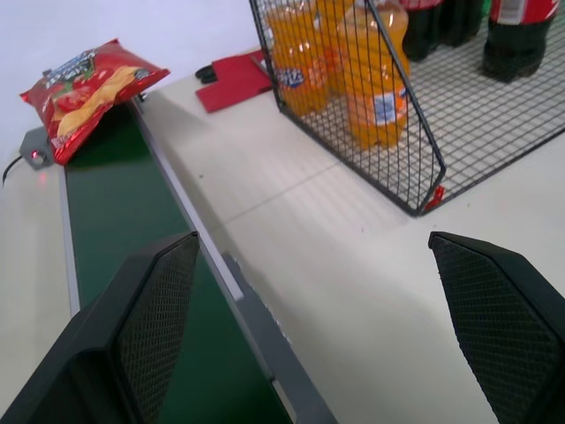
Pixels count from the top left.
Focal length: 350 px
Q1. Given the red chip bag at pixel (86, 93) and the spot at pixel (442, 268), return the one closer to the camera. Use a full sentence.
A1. Of the red chip bag at pixel (86, 93) and the spot at pixel (442, 268), the one in front from the camera's view is the spot at pixel (442, 268).

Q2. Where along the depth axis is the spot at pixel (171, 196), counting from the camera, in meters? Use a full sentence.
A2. The spot at pixel (171, 196) lies at roughly 0.269 meters from the camera.

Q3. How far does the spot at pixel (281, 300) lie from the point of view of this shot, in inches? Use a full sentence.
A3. Measured from the camera, the spot at pixel (281, 300) is 10.6 inches away.

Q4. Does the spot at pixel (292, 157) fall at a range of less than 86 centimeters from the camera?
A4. yes

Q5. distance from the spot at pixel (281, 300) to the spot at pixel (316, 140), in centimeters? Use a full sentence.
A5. From the spot at pixel (281, 300) to the spot at pixel (316, 140) it is 20.2 centimeters.

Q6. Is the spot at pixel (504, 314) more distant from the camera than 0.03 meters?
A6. yes

